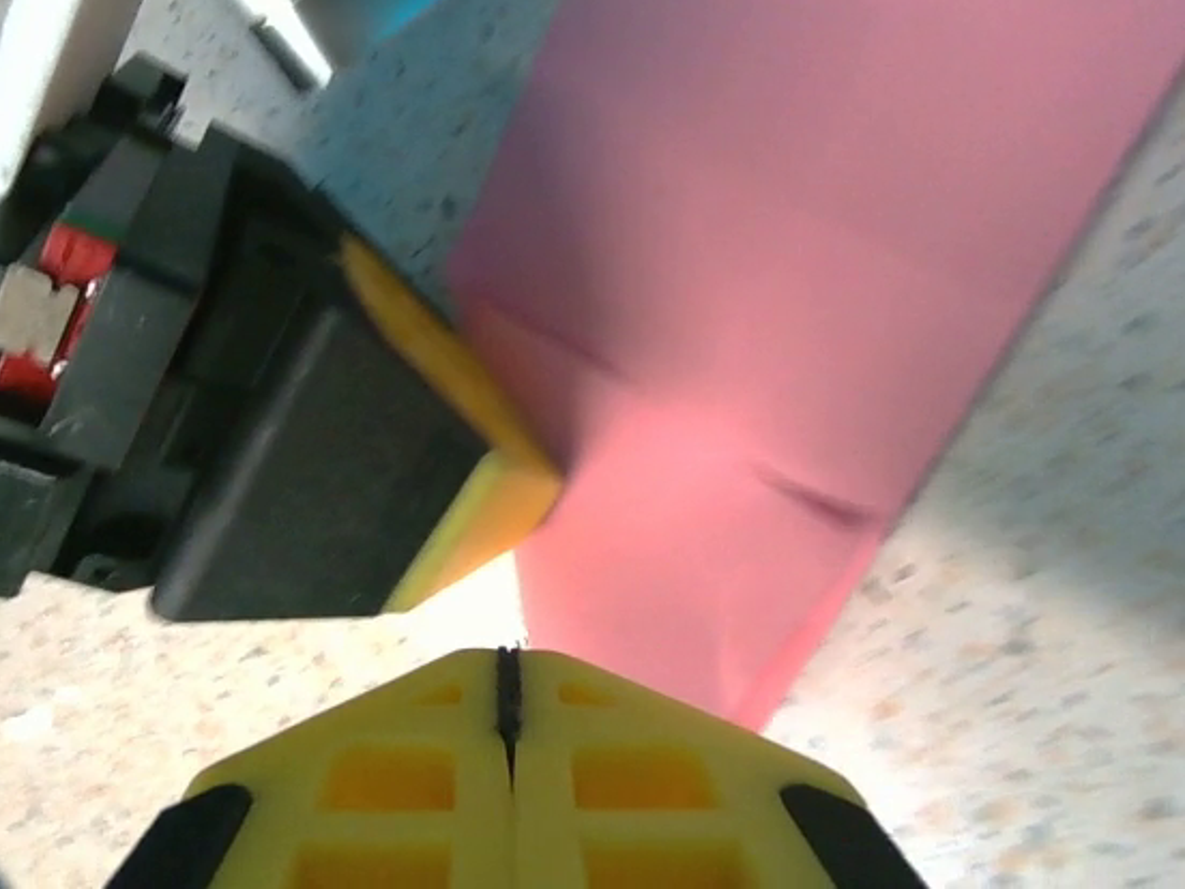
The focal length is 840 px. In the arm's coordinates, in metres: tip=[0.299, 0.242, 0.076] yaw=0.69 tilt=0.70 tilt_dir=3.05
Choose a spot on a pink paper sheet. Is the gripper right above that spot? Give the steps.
Pink paper sheet: at (838, 95)
Where the gripper would land: (705, 577)
Gap right in the image ≈ 0.024 m
Gap up in the image ≈ 0.083 m
Image right, in the arm's axes = (cos(yaw), sin(yaw)) = (cos(0.69), sin(0.69)) = (0.771, 0.637)
Image up, in the arm's axes = (-sin(yaw), cos(yaw)) = (-0.637, 0.771)
Move = gap right × image right + gap up × image up = 0.024 × (0.771, 0.637) + 0.083 × (-0.637, 0.771) = (-0.034, 0.079) m
New position = tip + move = (0.299, 0.242) + (-0.034, 0.079) = (0.265, 0.321) m
Distance to move = √((-0.034)² + 0.079²) = 0.086 m
Lined up (within 0.02 m)? 0.086 ≥ 0.02, so no
